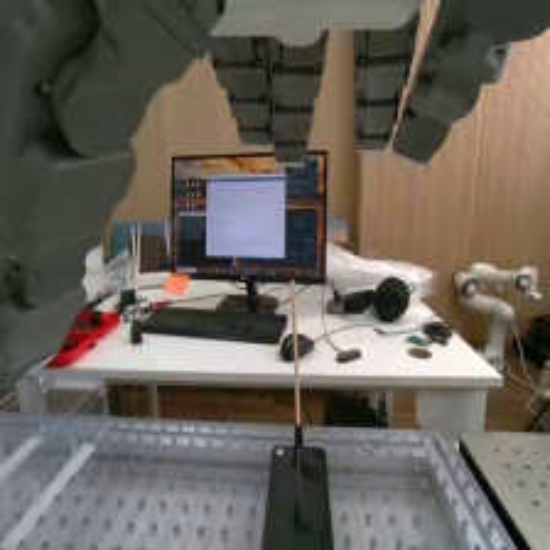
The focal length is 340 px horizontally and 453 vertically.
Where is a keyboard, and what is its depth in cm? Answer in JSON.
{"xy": [178, 322], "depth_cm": 98.0}
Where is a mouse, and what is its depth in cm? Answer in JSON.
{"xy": [305, 344], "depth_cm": 83.2}
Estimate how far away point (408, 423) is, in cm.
182.6
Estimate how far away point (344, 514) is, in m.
0.35
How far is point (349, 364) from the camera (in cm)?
79.3
